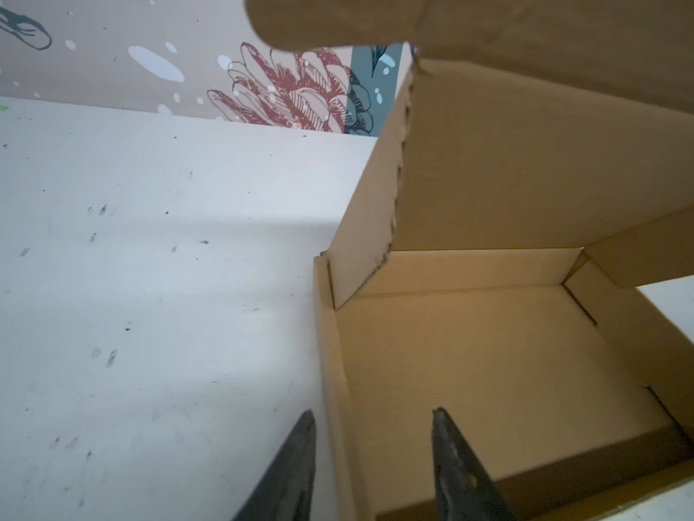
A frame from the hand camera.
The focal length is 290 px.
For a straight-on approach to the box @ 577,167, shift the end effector 90 millimetres right and 62 millimetres up.
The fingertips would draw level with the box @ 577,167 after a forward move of 68 millimetres.
